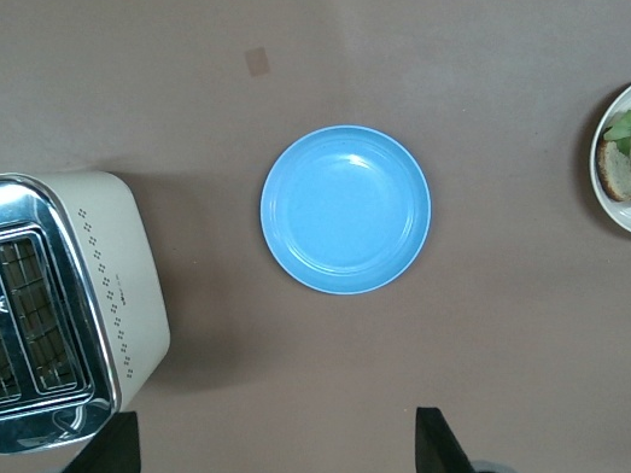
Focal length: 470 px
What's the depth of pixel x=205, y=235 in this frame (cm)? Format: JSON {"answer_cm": 57.1}
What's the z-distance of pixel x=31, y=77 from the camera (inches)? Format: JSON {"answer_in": 21.2}
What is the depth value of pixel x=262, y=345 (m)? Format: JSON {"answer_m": 0.594}
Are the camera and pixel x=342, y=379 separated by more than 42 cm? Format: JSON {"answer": true}
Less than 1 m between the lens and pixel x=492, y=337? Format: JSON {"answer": true}
